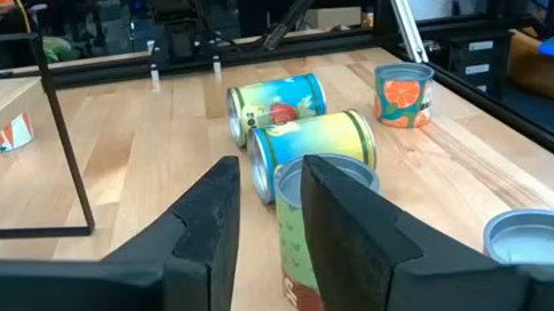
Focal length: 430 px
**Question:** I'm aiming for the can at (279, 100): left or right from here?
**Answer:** right

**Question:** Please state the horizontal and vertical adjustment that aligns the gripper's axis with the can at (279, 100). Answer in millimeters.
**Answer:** right 44 and down 108

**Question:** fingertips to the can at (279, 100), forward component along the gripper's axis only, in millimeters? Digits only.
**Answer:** 342

